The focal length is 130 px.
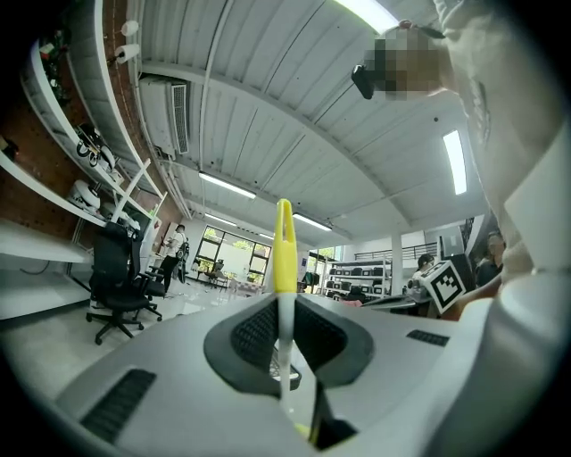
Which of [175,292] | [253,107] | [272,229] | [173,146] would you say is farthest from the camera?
[272,229]

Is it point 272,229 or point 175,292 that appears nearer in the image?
point 175,292

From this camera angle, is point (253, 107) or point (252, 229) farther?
point (252, 229)

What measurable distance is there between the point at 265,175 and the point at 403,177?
8.401 feet

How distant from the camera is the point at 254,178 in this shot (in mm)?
2737

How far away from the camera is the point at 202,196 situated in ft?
13.02

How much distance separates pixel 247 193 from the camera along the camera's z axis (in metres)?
2.61

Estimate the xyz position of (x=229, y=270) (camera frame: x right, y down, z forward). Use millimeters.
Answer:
(-2136, 1682, 4927)

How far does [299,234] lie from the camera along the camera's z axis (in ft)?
17.28

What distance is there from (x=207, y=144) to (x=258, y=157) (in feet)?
3.26

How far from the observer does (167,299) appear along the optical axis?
203.1cm

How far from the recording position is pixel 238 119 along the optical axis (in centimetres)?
155.0

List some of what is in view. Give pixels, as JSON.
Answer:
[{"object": "brush", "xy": [284, 242]}]

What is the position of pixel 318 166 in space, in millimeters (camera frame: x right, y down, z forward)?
(572, -1032, 2131)

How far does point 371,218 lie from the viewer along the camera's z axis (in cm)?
311.4

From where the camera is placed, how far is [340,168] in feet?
6.69

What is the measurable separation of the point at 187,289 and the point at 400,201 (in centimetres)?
592.7

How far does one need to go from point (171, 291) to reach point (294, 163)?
4.04 meters
